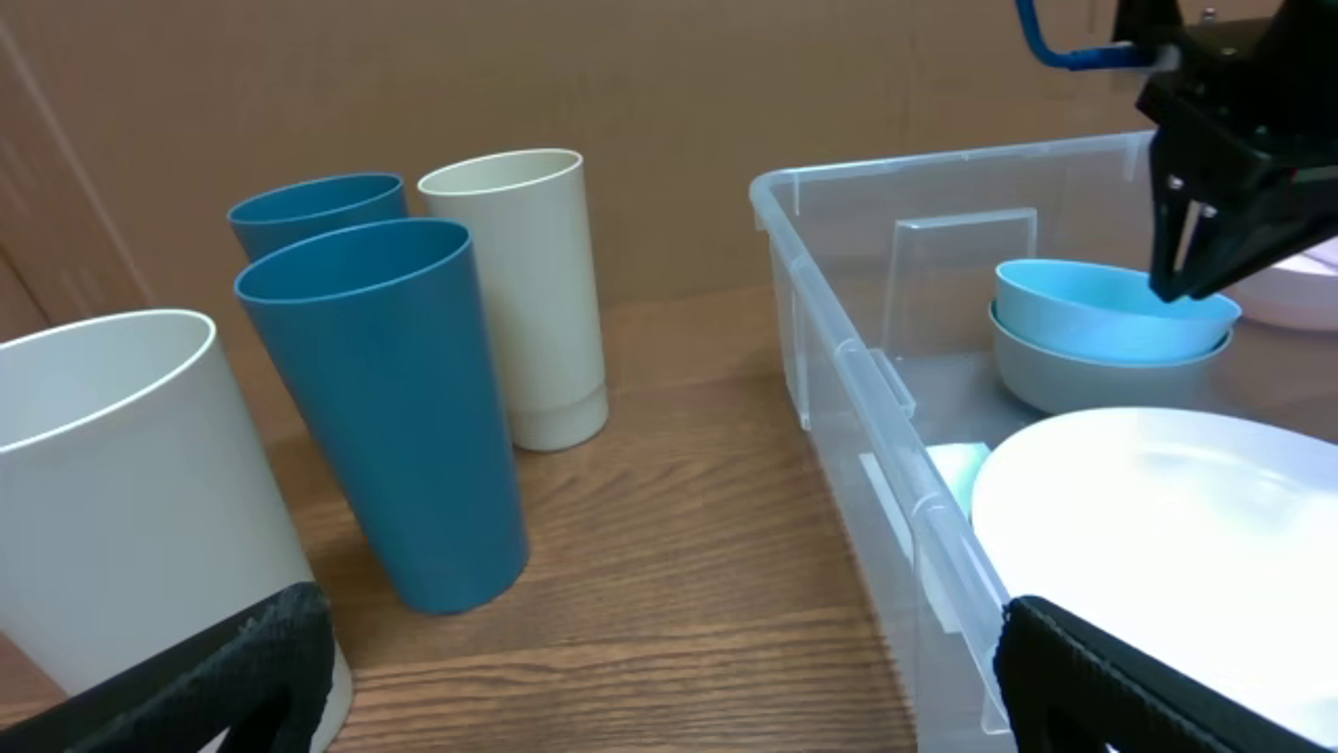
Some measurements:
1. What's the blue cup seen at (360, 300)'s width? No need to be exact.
73 mm
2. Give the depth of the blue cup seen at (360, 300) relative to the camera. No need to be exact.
231 mm
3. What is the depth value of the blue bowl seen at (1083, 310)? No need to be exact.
350 mm
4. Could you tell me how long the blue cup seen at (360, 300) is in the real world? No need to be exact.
179 mm
